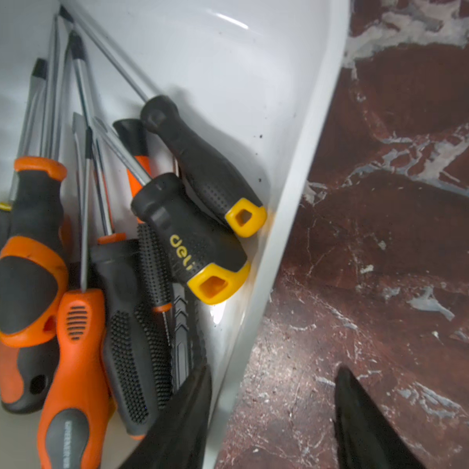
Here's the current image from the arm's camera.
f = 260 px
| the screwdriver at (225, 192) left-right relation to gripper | Left. |
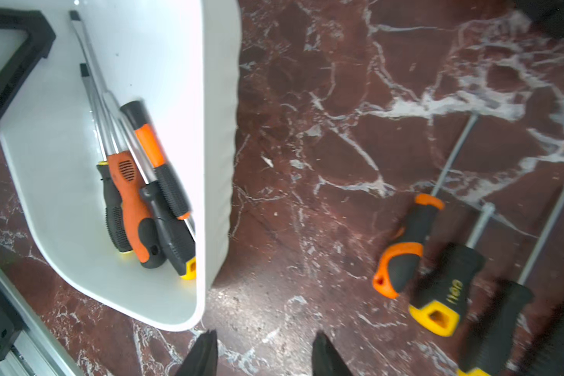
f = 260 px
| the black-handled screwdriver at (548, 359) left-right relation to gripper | Right. |
